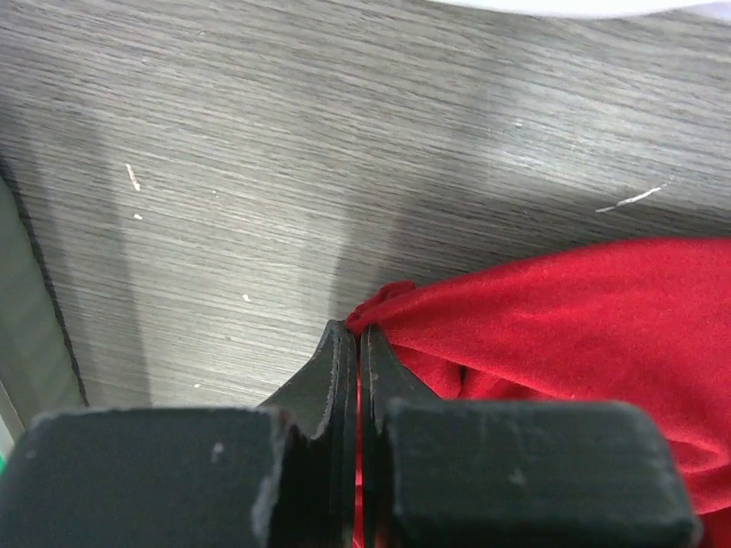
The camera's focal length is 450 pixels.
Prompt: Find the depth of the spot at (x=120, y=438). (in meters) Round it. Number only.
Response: 0.03

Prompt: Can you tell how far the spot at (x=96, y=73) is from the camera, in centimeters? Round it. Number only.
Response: 15

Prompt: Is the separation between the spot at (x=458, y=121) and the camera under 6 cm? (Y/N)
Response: N

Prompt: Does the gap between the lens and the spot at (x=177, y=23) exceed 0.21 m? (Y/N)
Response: N

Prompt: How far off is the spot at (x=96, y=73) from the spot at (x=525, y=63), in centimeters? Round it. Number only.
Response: 14

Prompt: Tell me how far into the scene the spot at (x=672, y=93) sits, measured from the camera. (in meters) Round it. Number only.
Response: 0.14

